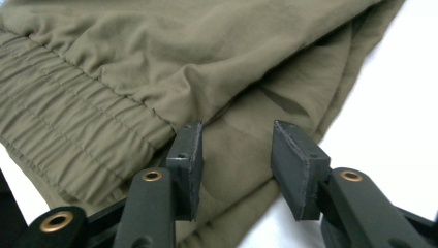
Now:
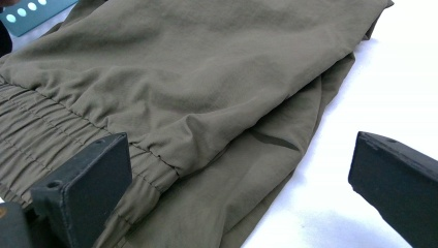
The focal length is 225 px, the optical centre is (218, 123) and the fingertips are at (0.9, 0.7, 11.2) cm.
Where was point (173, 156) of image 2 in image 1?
[168, 110]
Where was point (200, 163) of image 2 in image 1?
[200, 120]
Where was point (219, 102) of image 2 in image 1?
[224, 53]
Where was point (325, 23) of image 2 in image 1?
out of view
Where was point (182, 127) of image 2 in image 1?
[180, 79]
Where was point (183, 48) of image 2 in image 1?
out of view
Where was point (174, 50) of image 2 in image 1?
out of view
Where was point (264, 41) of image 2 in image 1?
out of view
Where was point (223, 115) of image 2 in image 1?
[225, 65]
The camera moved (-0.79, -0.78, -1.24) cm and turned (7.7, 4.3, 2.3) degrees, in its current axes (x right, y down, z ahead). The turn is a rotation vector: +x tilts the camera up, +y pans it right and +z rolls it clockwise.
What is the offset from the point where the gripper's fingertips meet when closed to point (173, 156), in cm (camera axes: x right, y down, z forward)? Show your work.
In image 1: (168, 110)
Lens distortion: small
Corrected for the turn = (168, 110) rotated by (-7.7, -4.3, -2.3) degrees = (150, 143)
Shift in x = 150 − 173 = -23 px
Pixels from centre = 150 − 218 = -68 px
Depth = (focal length × move right − pixels from centre × move ahead) / shift = (225 × (-0.79) − (-68) × (-1.24)) / (-23) = (-177.75 − 84.32) / (-23) = -262.07 / (-23) = 11.4 cm
Right of the camera = (x − centre x) × depth / focal length = (173 − 218) × 11.4 / 225 = -2.3 cm
Down from the camera = (y − centre y) × depth / focal length = (156 − 123) × 11.4 / 225 = 1.7 cm
Offset = (right, down, depth) − fingertips = (-2.3, 1.7, 11.4) − (0.9, 0.7, 11.2) = (-3.2, 1.0, 0.2) cm
Would closing now pinch that exact spot? maybe
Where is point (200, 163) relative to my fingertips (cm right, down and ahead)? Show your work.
In image 1: (200, 120)
Lens distortion: small
Corrected for the turn = (200, 120) rotated by (-7.7, -4.3, -2.3) degrees = (183, 152)
Shift in x = 183 − 200 = -17 px
Pixels from centre = 183 − 218 = -35 px
Depth = (focal length × move right − pixels from centre × move ahead) / shift = (225 × (-0.79) − (-35) × (-1.24)) / (-17) = (-177.75 − 43.4) / (-17) = -221.15 / (-17) = 13.0 cm
Right of the camera = (x − centre x) × depth / focal length = (200 − 218) × 13.0 / 225 = -1.0 cm
Down from the camera = (y − centre y) × depth / focal length = (163 − 123) × 13.0 / 225 = 2.3 cm
Offset = (right, down, depth) − fingertips = (-1.0, 2.3, 13.0) − (0.9, 0.7, 11.2) = (-1.9, 1.6, 1.8) cm
Would closing now pinch that exact spot? no
